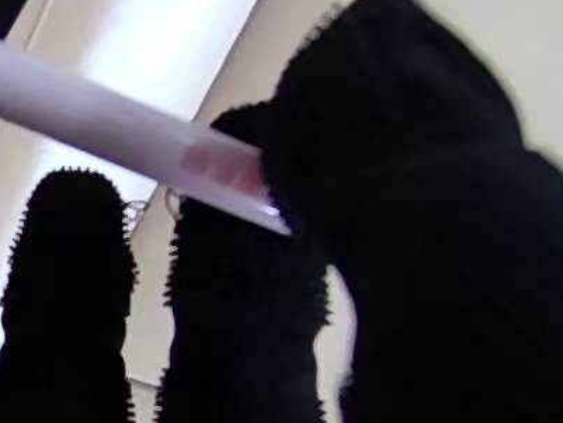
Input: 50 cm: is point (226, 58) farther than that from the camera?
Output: no
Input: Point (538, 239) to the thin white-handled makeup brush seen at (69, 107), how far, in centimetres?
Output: 5.2 cm
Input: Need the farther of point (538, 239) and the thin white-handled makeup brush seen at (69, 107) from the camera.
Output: the thin white-handled makeup brush seen at (69, 107)
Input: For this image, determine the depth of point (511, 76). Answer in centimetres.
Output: 36.6 cm
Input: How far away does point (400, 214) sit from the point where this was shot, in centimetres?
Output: 7.1 cm
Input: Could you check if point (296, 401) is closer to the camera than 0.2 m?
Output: yes
